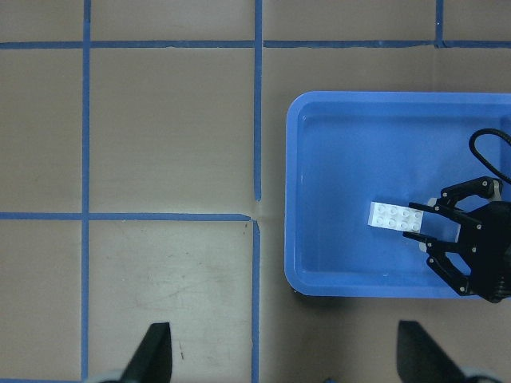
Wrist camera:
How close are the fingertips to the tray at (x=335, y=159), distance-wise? 37.5 centimeters
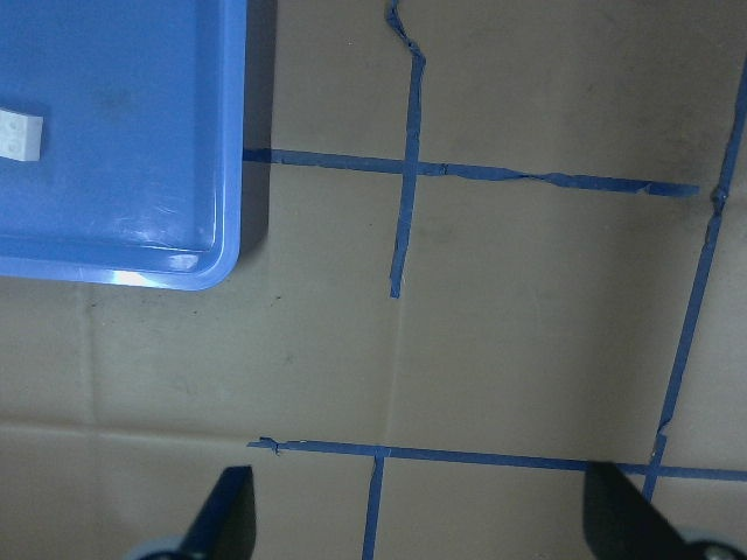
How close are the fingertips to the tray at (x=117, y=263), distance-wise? 32.3 centimeters
